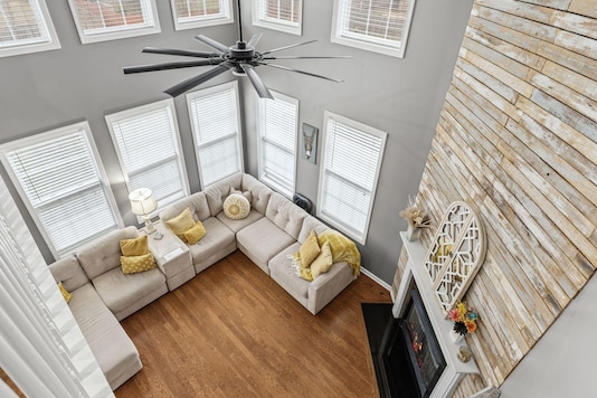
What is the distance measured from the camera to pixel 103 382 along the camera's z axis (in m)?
1.92

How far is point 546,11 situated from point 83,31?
4.66 meters

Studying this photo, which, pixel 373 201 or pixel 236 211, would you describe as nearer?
pixel 373 201

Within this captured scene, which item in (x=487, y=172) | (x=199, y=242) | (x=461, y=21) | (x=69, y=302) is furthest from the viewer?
(x=199, y=242)

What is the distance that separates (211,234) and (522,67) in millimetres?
4824

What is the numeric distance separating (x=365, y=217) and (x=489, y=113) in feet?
9.33

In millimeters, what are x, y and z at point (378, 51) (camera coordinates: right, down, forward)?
(935, -1729, 4282)

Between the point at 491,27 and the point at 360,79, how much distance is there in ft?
6.16

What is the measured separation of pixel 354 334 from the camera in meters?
5.02

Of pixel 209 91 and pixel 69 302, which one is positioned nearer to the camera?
pixel 69 302

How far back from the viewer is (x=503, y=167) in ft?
8.98

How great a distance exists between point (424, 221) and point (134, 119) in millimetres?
4189

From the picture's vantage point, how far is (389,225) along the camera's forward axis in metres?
5.22

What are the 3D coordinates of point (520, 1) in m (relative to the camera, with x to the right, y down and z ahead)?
(1.55, -1.38, 2.58)

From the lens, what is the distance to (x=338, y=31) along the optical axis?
4588 millimetres

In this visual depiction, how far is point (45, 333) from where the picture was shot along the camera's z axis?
1.30 meters

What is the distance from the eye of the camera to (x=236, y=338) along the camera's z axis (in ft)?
16.1

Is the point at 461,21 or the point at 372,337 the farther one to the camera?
the point at 372,337

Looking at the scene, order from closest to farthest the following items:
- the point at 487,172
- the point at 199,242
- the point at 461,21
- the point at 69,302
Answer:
the point at 487,172, the point at 461,21, the point at 69,302, the point at 199,242

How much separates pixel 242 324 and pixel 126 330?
1.56 m

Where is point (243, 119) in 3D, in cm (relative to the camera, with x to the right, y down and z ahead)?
(-103, -148, 669)

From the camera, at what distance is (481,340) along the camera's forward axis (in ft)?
9.88

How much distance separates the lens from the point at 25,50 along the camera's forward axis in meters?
3.93
